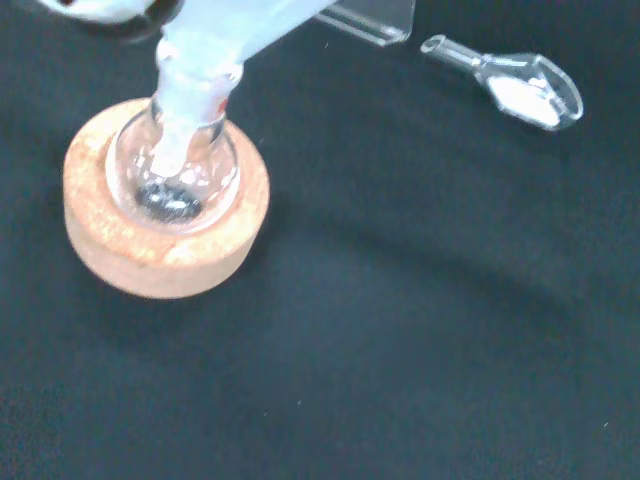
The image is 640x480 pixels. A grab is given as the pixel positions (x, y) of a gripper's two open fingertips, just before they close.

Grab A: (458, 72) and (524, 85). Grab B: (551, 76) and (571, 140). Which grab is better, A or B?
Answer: B

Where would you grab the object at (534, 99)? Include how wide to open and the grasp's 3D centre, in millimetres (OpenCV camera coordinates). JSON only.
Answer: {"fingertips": [[491, 52], [493, 108]], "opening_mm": 48, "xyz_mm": [104, -99, 377]}

